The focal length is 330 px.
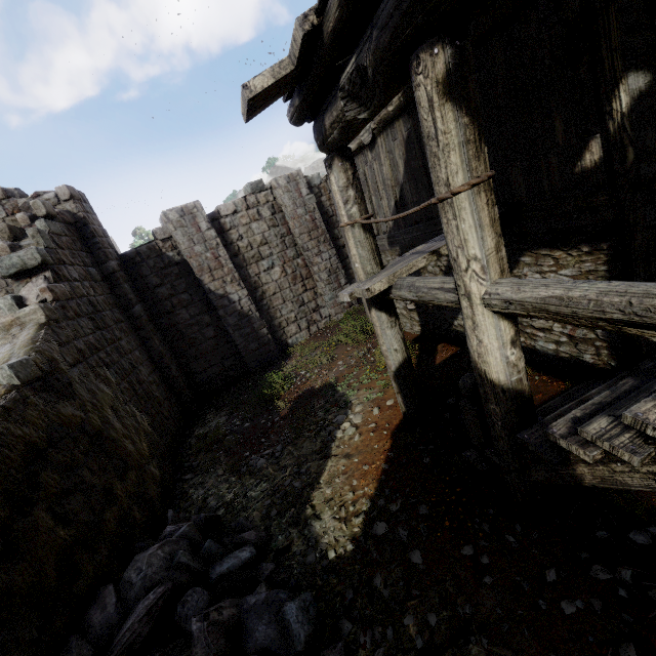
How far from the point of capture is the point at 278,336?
13.4m

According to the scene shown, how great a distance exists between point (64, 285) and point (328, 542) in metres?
7.42

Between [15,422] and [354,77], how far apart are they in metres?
5.62

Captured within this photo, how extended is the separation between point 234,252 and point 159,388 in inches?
219

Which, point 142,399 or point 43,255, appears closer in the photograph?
point 43,255

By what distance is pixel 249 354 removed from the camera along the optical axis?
1249 centimetres

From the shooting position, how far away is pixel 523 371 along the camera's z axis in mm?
3039

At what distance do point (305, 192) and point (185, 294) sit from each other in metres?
6.20

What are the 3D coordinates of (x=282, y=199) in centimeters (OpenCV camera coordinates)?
(-178, -502, 1280)

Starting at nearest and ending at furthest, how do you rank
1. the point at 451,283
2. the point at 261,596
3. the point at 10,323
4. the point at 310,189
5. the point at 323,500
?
the point at 451,283 < the point at 261,596 < the point at 323,500 < the point at 10,323 < the point at 310,189

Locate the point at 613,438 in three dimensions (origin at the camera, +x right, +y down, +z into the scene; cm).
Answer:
(185, 71, 213)

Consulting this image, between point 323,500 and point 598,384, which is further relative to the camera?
point 323,500

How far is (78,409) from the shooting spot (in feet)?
18.0

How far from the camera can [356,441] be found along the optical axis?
5.96 meters

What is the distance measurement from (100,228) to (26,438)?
8.12 m

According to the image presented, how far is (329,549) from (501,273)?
3.83m

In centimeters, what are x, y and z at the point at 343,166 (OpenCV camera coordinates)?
(21, -218, 444)

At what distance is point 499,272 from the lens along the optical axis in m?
2.74

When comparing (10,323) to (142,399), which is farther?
(142,399)

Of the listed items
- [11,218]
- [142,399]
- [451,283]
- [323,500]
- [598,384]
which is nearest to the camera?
[451,283]

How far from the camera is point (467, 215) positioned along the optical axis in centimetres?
260

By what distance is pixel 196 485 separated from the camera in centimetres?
681

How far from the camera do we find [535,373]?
5.54 m
